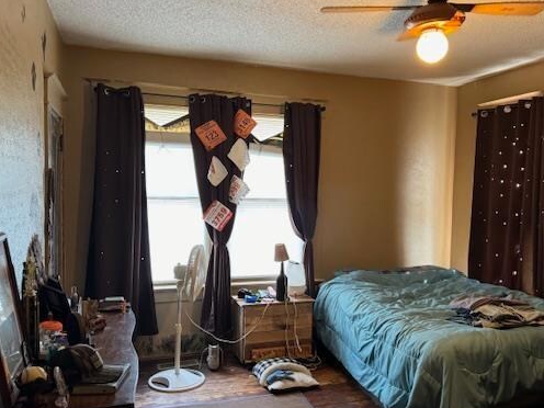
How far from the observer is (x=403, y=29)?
329 cm

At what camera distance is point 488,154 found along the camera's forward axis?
4.33m

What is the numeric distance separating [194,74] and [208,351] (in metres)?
2.25

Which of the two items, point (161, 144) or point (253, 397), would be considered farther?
point (161, 144)

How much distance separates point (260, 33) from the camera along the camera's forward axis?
351cm

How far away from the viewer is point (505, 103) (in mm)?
4156

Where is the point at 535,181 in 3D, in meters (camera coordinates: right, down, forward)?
(2.03, -0.17, 3.82)

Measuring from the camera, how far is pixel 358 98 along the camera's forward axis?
184 inches

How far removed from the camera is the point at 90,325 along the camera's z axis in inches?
102

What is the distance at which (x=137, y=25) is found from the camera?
3.44 metres

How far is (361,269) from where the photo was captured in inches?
186

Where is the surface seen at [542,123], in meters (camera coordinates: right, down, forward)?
(2.06, -0.62, 3.79)

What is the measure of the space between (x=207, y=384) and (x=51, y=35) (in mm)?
2525

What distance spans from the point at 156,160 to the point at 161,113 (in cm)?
38

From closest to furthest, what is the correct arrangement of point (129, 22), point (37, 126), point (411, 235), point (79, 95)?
point (37, 126), point (129, 22), point (79, 95), point (411, 235)

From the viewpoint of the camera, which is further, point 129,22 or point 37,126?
point 129,22

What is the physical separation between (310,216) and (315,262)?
1.50 feet

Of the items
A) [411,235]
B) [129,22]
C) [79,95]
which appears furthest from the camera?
[411,235]

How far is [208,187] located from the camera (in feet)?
13.7

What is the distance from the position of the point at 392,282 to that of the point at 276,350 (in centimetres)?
111

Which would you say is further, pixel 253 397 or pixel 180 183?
pixel 180 183

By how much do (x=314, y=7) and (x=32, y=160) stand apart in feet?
5.67

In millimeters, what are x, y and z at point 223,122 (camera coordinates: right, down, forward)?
(-397, -668, 4221)
